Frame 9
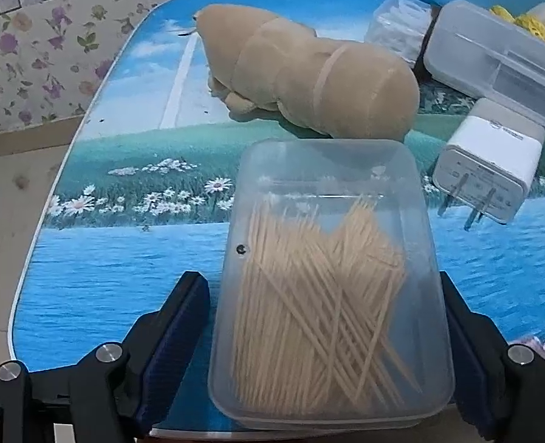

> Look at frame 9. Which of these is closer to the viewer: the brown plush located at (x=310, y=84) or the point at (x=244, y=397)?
point at (x=244, y=397)
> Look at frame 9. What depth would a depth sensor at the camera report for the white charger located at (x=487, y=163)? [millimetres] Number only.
119
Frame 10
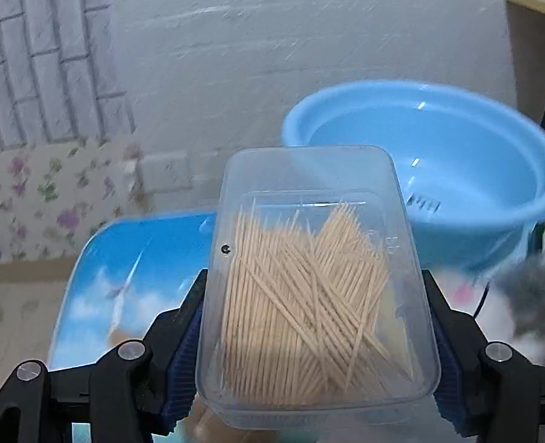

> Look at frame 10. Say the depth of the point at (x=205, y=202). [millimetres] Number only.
913
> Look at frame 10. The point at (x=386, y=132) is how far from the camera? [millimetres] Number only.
392
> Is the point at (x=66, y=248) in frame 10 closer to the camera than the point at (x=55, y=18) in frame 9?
No
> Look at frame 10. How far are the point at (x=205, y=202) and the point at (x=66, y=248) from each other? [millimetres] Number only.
442
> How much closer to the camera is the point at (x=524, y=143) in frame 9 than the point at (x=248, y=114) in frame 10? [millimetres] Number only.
652
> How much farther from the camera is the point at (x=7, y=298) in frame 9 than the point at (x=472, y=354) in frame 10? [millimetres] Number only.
656
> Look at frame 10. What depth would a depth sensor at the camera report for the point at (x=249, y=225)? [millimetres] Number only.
112
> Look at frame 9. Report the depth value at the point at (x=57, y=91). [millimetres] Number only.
852
